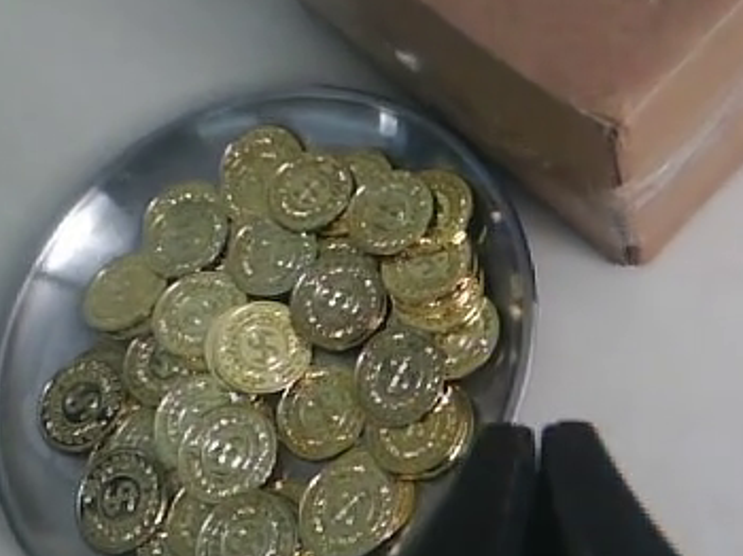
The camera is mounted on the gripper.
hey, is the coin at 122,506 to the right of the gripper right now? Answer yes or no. no
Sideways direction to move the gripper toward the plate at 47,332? left
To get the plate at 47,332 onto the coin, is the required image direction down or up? down
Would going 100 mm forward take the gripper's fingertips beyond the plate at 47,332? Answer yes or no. no
